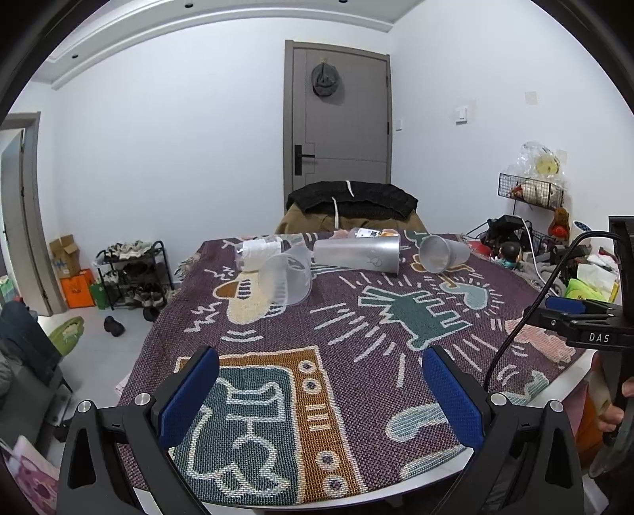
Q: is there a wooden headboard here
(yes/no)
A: no
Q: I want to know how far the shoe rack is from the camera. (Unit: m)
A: 1.5
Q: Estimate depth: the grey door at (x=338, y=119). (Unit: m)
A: 1.6
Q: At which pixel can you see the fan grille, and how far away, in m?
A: no fan grille visible
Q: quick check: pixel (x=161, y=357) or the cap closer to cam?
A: pixel (x=161, y=357)
